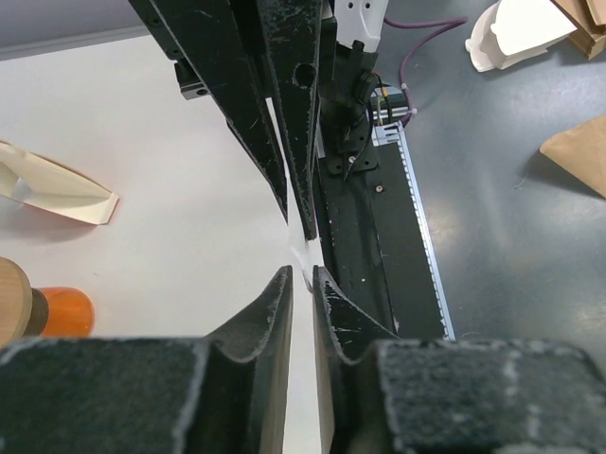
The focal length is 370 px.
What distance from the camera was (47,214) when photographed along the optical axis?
0.539 meters

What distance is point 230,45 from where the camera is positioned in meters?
0.123

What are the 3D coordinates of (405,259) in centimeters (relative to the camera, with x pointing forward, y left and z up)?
(48.2, -12.9, -3.9)

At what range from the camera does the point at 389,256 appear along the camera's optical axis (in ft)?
1.589

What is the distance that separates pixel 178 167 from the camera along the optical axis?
0.550 m

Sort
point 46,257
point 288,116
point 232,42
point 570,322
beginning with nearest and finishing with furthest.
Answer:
point 232,42 → point 288,116 → point 570,322 → point 46,257

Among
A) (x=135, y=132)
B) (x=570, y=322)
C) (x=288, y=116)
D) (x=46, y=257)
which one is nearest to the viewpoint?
(x=288, y=116)

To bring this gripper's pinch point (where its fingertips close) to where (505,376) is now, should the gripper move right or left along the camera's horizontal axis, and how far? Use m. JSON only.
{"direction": "right", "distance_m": 0.019}

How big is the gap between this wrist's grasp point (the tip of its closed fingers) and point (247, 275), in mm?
354

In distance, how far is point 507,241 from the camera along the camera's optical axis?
482 millimetres

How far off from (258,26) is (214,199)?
42.3 centimetres

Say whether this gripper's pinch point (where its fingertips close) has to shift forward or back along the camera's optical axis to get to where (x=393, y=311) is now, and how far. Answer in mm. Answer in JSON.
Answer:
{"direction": "forward", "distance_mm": 312}

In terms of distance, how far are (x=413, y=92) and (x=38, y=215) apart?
590 mm

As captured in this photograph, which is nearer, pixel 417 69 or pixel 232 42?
pixel 232 42

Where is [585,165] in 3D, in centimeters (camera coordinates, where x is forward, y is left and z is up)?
(47.4, -36.2, 8.3)

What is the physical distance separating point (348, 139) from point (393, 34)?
217 mm

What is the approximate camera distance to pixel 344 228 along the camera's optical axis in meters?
0.501

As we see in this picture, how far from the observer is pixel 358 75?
1.388 ft

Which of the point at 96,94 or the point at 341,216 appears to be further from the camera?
the point at 96,94

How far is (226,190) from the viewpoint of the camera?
0.533 meters

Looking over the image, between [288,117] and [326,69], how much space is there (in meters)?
0.056

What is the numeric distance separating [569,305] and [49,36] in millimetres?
956

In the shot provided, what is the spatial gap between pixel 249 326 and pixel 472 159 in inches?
20.37

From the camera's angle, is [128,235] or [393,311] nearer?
[393,311]

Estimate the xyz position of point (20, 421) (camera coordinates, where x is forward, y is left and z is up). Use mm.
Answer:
(30, 24, -16)

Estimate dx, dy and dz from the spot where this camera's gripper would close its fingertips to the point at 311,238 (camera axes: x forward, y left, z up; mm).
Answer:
(32, -4, 13)

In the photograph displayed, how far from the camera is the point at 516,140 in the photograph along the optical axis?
20.74 inches
